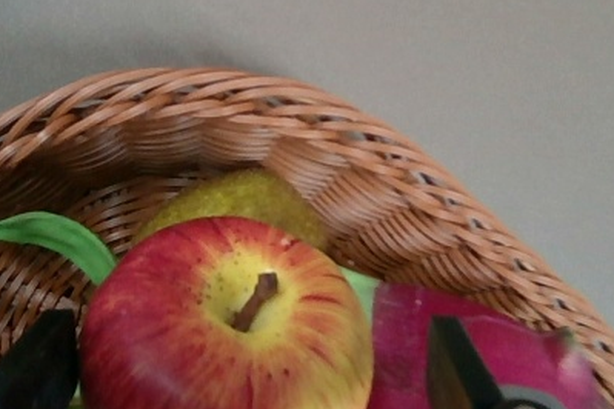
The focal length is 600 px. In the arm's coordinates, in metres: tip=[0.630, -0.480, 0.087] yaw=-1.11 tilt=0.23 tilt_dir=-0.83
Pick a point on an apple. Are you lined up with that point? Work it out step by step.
Apple: pixel (226, 355)
Spot straight below the gripper: (253, 348)
Offset right in the image ≈ -0.011 m
Offset up in the image ≈ 0.012 m
Image right, in the arm's axes = (cos(yaw), sin(yaw)) = (cos(-1.11), sin(-1.11)) = (0.445, -0.896)
Image up, in the arm's axes = (-sin(yaw), cos(yaw)) = (0.896, 0.445)
Move = offset right × image right + offset up × image up = -0.011 × (0.445, -0.896) + 0.012 × (0.896, 0.445) = (0.006, 0.015) m
Target = tip + move = (0.630, -0.480) + (0.006, 0.015) = (0.636, -0.465) m
Distance to move = √(0.006² + 0.015²) = 0.016 m
Lined up (within 0.02 m)? 0.016 < 0.02, so yes
